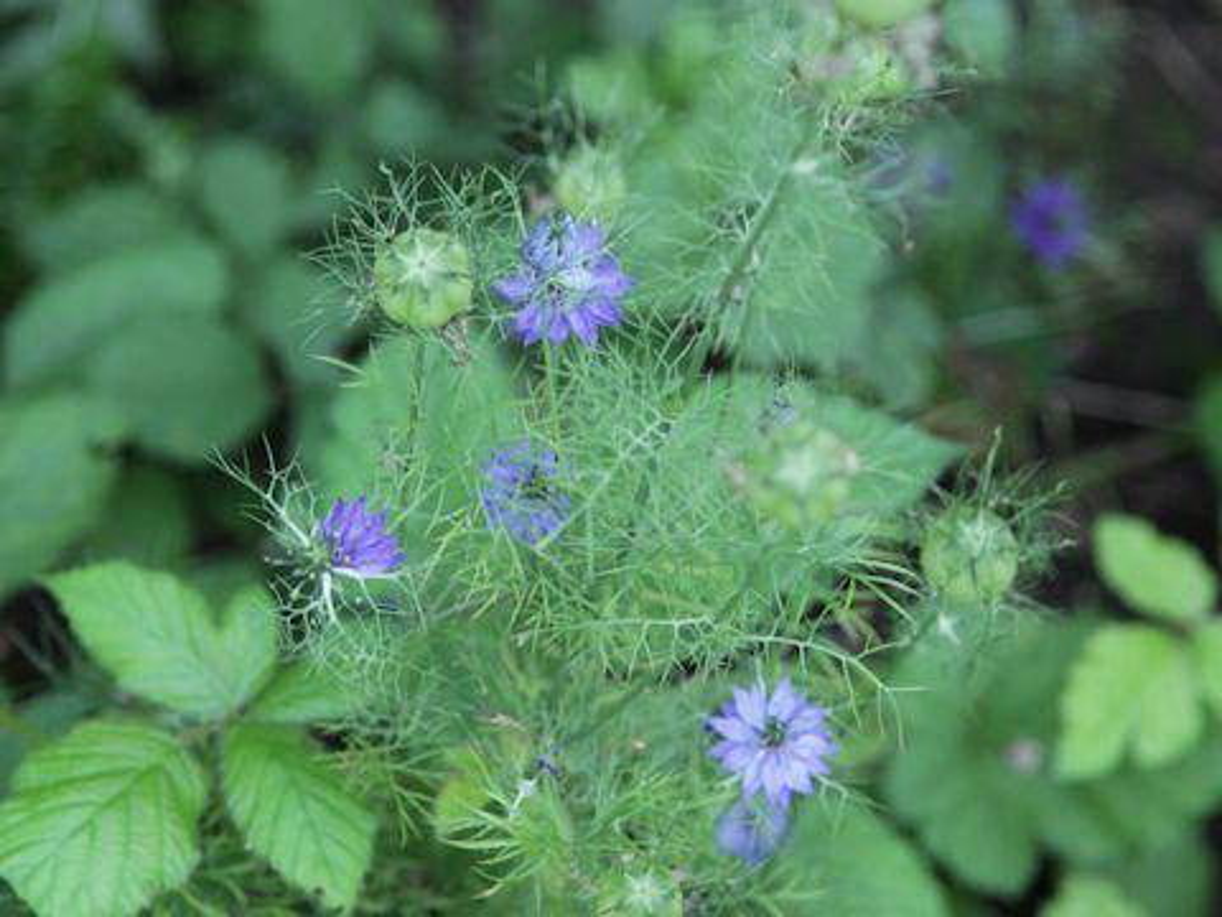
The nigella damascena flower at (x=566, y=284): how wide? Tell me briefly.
Close to 32 mm.
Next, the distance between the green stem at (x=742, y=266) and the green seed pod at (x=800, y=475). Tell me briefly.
That's roughly 92 mm.
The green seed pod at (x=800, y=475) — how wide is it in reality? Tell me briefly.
Something like 22 mm.
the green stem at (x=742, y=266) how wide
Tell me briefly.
My estimate is 4 mm.
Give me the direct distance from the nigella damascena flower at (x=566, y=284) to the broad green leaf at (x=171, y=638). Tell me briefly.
The distance is about 153 mm.
